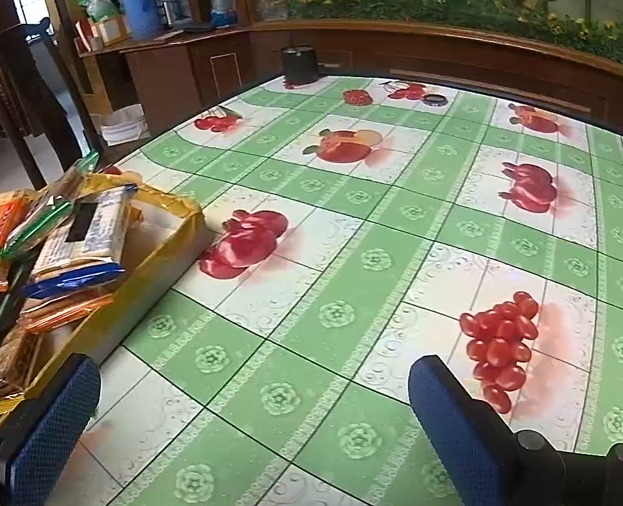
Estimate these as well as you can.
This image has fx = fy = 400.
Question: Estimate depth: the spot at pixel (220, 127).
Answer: 0.50 metres.

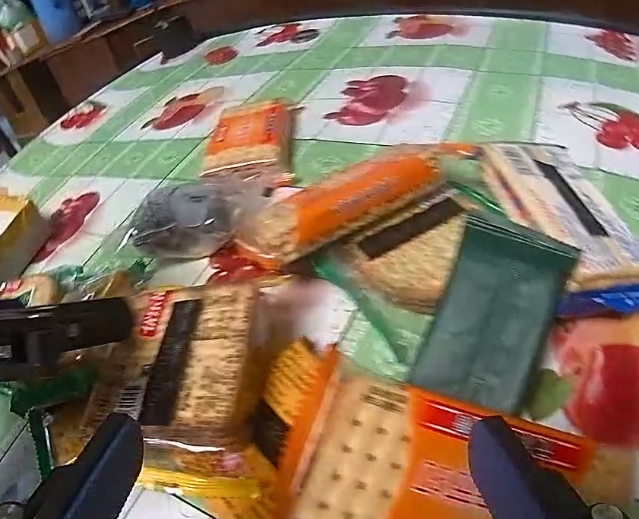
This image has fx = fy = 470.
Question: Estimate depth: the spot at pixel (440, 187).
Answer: 0.24 metres.

